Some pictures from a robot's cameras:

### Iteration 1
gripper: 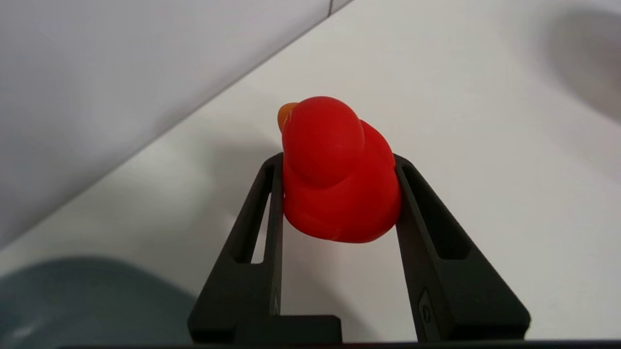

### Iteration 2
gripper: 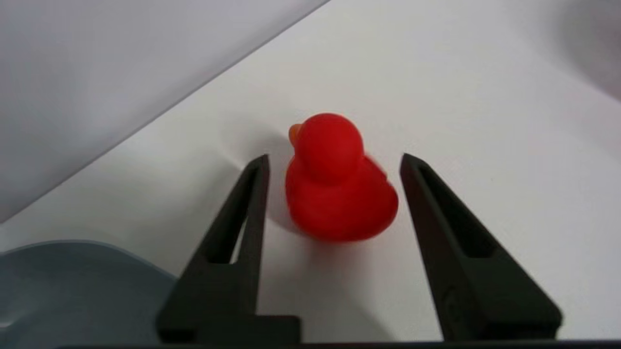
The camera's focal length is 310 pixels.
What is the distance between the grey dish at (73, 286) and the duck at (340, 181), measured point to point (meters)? Around 0.106m.
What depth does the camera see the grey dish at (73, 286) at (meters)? Around 0.109m.
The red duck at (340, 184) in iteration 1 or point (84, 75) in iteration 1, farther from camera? Point (84, 75) in iteration 1.
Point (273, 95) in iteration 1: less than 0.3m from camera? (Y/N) Y.
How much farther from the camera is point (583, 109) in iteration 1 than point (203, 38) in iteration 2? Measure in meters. 0.052m.
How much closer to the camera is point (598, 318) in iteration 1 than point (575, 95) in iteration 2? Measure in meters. 0.057m.
